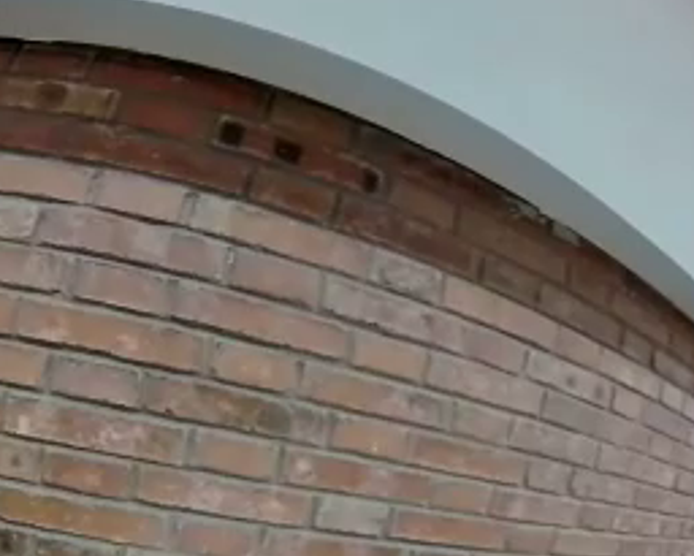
Does the camera see the spot at pixel (172, 226) at a greater distance than the spot at pixel (586, 240)? Return a boolean.
false
Tell me how far it is between the spot at pixel (50, 473) and the spot at pixel (218, 278).
approx. 32.8 cm
need distance the spot at pixel (684, 405) to the spot at pixel (172, 226)
approx. 113.5 cm
Tell me how far into the scene the spot at pixel (619, 530) sits, measured from the camera.
approx. 70.0 cm
